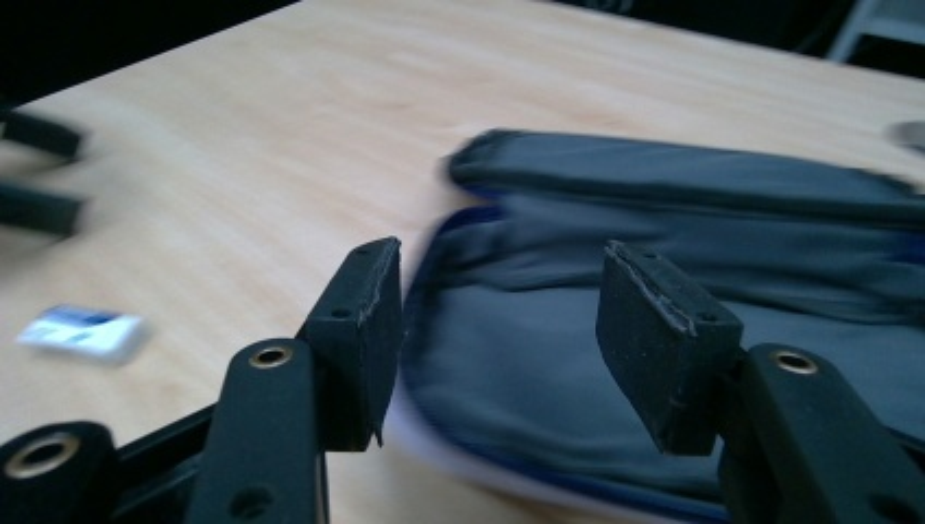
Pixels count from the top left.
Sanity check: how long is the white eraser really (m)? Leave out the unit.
0.042

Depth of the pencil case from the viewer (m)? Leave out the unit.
0.196

